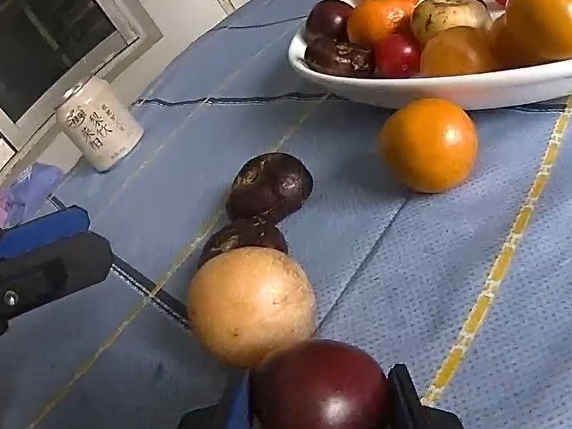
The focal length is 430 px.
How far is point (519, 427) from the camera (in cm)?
10.5
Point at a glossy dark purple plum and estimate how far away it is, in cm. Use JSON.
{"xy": [323, 406], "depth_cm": 10.2}
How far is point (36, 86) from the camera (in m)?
1.053
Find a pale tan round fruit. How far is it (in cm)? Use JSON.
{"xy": [251, 306], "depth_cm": 13.8}
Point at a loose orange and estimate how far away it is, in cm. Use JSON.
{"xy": [428, 144], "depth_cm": 14.9}
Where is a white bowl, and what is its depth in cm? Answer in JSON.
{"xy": [561, 75], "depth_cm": 13.5}
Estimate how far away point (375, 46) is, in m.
0.221
